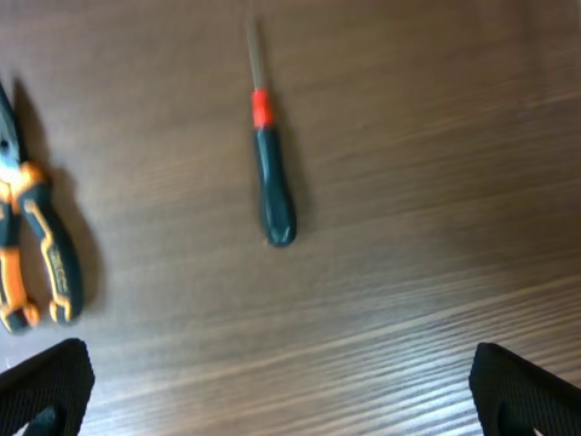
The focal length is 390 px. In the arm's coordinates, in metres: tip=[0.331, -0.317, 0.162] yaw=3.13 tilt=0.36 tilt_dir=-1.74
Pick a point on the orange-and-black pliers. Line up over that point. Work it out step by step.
Orange-and-black pliers: pixel (58, 257)
Where the gripper would land: (268, 250)
Error right in the image ≈ -0.133 m
Error up in the image ≈ -0.002 m
Image right, in the arm's axes = (cos(yaw), sin(yaw)) = (cos(3.13), sin(3.13)) = (-1.000, 0.012)
Image up, in the arm's axes = (-sin(yaw), cos(yaw)) = (-0.012, -1.000)
Move = error right × image right + error up × image up = -0.133 × (-1.000, 0.012) + (-0.002) × (-0.012, -1.000) = (0.133, 0.000) m
Target = tip + move = (0.331, -0.317) + (0.133, 0.000) = (0.464, -0.317) m
Distance to move = √(0.133² + 0.000²) = 0.133 m
Lined up to begin with (within 0.02 m)? 0.133 ≥ 0.02, so no
